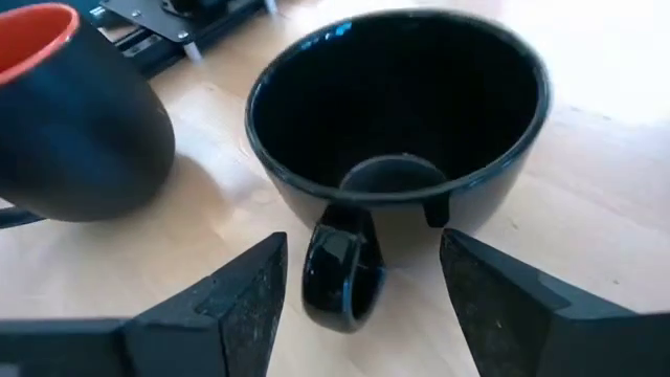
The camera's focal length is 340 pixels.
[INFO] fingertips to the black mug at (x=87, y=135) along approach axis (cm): 8
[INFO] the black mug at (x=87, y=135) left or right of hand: left
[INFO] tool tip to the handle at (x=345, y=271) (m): 0.01
